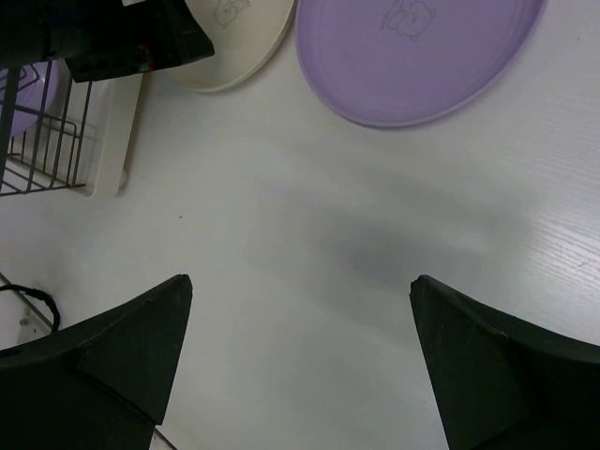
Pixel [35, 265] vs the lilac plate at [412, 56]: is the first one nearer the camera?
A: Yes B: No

B

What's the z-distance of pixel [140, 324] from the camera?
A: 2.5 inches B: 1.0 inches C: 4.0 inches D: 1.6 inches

C

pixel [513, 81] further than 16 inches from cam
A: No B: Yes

A

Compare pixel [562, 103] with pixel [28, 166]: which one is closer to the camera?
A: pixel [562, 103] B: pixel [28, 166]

A

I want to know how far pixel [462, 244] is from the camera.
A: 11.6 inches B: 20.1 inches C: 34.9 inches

A

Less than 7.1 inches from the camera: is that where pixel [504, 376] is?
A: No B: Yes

B

